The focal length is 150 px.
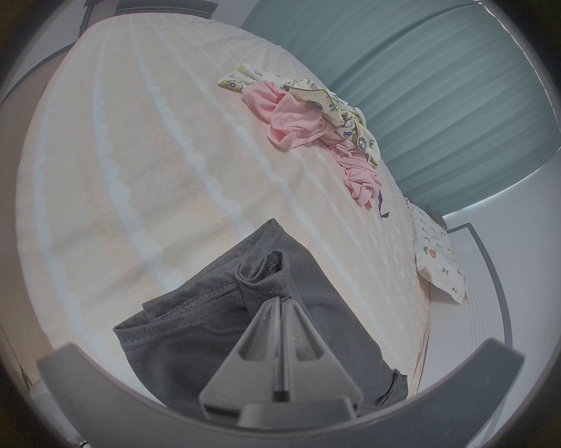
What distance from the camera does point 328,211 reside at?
0.773 ft

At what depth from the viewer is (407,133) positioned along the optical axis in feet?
3.059

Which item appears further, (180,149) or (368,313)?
(368,313)

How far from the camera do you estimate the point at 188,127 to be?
13.9cm

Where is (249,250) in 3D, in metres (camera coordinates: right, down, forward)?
(-0.027, 0.024, 0.133)

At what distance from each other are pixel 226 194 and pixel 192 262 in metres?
0.071

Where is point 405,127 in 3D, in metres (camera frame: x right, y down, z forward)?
(1.074, -0.828, 0.919)

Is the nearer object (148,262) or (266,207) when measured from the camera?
(148,262)

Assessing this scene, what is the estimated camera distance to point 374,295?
0.805ft

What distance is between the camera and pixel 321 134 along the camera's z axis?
26.7 centimetres

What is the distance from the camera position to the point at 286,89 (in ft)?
0.677

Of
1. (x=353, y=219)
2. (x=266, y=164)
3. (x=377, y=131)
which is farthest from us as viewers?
(x=377, y=131)

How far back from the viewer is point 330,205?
0.800ft

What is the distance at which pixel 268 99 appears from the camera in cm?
20.6

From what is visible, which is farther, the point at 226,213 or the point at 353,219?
the point at 353,219

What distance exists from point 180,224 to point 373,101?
64.04 inches

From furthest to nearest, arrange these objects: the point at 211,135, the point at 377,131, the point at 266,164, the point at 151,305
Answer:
1. the point at 377,131
2. the point at 266,164
3. the point at 211,135
4. the point at 151,305

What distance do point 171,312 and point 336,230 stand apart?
0.228 metres

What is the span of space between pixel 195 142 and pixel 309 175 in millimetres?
171

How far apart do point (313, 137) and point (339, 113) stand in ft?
0.223

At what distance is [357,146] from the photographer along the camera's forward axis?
0.307 metres

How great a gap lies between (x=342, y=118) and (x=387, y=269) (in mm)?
355

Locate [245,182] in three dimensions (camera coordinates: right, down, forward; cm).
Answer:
(-3.8, -4.6, 16.2)
